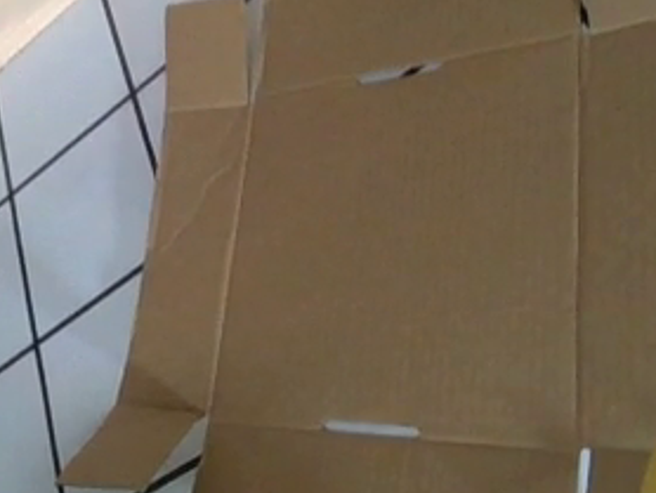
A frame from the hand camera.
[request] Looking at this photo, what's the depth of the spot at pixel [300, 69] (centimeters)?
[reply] It's about 42.8 centimeters away.
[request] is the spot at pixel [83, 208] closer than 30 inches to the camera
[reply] Yes.
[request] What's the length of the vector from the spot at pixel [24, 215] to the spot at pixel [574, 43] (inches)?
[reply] That's roughly 12.0 inches.
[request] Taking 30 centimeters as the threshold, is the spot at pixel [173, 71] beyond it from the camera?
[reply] Yes.
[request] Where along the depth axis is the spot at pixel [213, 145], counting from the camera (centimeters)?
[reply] About 44.4 centimeters from the camera.
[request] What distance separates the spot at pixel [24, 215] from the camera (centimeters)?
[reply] It's roughly 50.8 centimeters from the lens.
